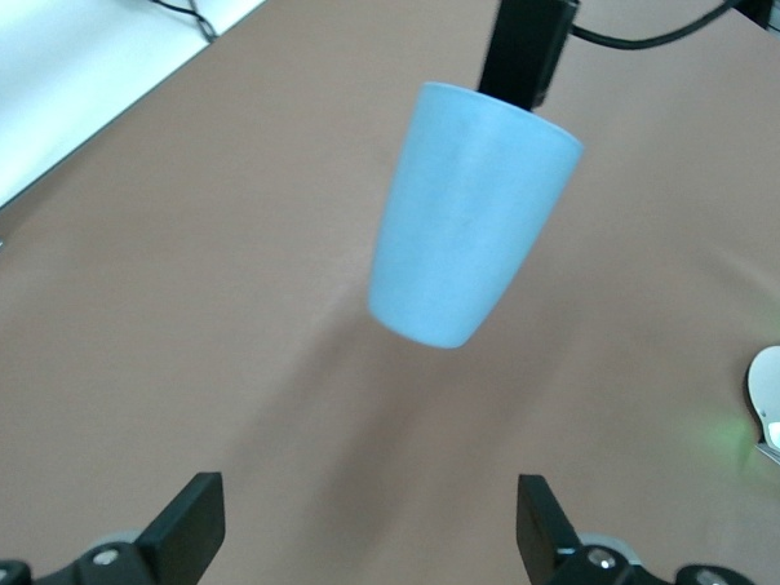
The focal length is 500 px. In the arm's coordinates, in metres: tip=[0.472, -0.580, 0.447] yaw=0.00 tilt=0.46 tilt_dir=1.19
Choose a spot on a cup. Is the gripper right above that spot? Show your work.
Cup: pixel (473, 213)
Spot straight below the gripper: (326, 497)
Error right in the picture ≈ 0.065 m
Error up in the picture ≈ 0.151 m
Picture right, in the arm's axes = (cos(yaw), sin(yaw)) = (cos(0.00), sin(0.00)) = (1.000, 0.000)
Picture up, in the arm's axes = (-sin(yaw), cos(yaw)) = (0.000, 1.000)
Move = error right · picture right + error up · picture up = 0.065 · (1.000, 0.000) + 0.151 · (0.000, 1.000) = (0.065, 0.151) m
Target = tip + move = (0.472, -0.580) + (0.065, 0.151) = (0.537, -0.429) m
Distance to move = √(0.065² + 0.151²) = 0.164 m
Lined up (within 0.02 m)? 0.164 ≥ 0.02, so no
